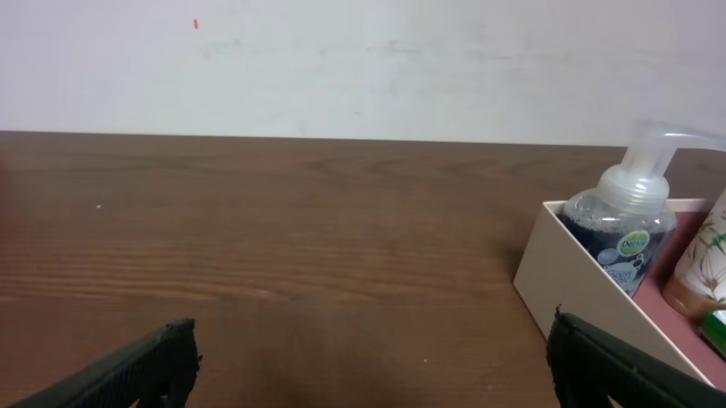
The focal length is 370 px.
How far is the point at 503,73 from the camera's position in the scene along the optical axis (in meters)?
0.565

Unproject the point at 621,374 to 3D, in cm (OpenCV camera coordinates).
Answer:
(4.7, 3.1, 6.7)

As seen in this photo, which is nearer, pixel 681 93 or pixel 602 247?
pixel 602 247

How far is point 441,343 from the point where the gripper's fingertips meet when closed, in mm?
213

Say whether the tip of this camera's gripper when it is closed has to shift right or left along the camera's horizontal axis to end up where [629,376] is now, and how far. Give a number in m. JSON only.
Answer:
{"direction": "right", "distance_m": 0.048}

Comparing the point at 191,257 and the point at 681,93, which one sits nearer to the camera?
the point at 191,257

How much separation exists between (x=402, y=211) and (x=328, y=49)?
0.272 metres

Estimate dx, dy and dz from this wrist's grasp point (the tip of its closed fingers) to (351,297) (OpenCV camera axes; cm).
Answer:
(-1.2, 4.7, 22.7)

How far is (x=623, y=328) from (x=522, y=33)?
464mm

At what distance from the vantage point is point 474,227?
0.419 metres

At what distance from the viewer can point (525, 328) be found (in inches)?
11.87

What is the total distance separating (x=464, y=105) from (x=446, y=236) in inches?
10.99

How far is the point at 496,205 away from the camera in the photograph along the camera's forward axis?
461 millimetres

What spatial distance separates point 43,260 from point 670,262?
0.592m

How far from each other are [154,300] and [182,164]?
10.21 inches

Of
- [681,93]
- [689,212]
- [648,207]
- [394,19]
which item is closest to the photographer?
[648,207]

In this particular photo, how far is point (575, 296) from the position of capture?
0.251 m

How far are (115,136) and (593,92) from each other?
0.770m

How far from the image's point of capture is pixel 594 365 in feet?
0.243

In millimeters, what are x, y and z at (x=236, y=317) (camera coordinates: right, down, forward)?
(-105, 92, 298)

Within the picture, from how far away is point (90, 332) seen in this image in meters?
0.279

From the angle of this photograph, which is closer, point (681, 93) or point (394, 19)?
point (394, 19)

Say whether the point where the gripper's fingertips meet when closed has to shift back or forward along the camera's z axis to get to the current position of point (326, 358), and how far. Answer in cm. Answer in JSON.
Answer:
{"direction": "forward", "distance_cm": 17.5}

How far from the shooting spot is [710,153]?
24.94 inches

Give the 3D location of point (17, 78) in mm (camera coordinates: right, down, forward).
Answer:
(-515, -186, 540)

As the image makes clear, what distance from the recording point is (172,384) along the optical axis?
0.278ft

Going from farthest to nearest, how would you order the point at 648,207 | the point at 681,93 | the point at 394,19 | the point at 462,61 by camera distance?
the point at 681,93 > the point at 462,61 > the point at 394,19 > the point at 648,207
